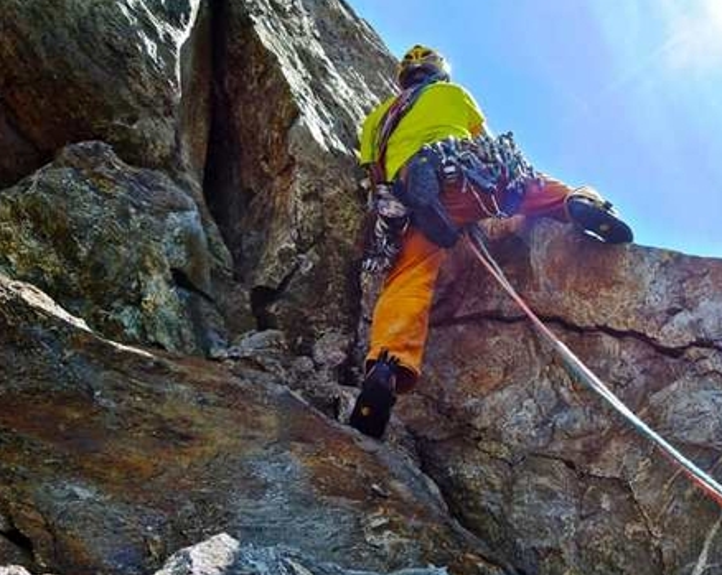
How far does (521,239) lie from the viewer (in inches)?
243

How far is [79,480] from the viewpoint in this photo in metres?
3.52

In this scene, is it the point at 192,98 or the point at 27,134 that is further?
the point at 192,98

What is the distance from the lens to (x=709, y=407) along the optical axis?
15.2ft

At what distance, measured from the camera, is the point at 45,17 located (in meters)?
5.82

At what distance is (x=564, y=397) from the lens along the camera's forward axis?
518 cm

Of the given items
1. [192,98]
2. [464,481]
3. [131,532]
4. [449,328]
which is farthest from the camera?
[192,98]

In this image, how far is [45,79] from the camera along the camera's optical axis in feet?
19.2

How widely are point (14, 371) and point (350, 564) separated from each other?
6.15 feet

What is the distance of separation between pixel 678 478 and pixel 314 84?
5081mm

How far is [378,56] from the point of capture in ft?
31.4

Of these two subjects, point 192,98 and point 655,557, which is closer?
point 655,557

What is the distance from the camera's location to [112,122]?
20.0 feet

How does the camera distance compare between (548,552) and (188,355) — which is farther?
(188,355)

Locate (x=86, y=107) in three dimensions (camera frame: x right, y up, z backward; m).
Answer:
(-2.00, 1.31, -6.00)

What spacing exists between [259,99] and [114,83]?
157cm

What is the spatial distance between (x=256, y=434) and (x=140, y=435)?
59cm

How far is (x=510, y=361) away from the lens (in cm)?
560

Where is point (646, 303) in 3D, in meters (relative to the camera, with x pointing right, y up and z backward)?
(1.94, -0.11, -5.38)

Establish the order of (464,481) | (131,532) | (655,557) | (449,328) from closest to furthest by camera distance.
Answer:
(131,532) → (655,557) → (464,481) → (449,328)

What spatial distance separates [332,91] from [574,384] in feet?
13.6

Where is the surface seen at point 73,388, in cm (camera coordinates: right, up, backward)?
(-142, -50, -412)

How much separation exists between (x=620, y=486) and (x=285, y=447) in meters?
1.92
